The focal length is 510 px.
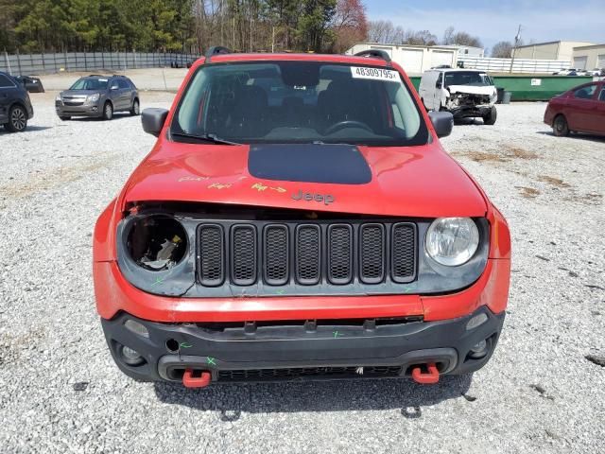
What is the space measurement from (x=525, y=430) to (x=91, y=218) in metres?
5.32

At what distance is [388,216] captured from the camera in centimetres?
226

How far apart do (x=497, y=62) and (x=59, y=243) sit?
81.1 m

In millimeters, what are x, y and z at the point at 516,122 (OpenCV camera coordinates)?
(8157, -3979, 19250)

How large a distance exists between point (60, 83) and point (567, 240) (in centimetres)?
4504

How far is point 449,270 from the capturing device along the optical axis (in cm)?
230

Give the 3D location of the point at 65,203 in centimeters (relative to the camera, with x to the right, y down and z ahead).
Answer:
(-323, -32, 689)

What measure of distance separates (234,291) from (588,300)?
131 inches

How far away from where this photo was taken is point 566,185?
901 centimetres

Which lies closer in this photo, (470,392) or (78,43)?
(470,392)

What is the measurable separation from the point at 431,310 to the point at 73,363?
224 centimetres

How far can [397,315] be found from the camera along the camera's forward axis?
2.20m

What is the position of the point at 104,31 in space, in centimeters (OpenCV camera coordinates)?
(-2861, -2820, 7300)

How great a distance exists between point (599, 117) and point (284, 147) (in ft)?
46.8

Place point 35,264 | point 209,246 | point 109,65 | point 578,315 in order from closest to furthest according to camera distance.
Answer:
1. point 209,246
2. point 578,315
3. point 35,264
4. point 109,65

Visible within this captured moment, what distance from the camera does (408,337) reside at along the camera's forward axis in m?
2.20

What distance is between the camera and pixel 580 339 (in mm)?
3555

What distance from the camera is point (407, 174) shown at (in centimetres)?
258

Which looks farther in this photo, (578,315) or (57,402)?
(578,315)

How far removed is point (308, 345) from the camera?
86.0 inches

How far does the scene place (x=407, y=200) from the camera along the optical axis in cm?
228

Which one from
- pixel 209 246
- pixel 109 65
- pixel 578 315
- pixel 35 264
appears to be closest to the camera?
pixel 209 246
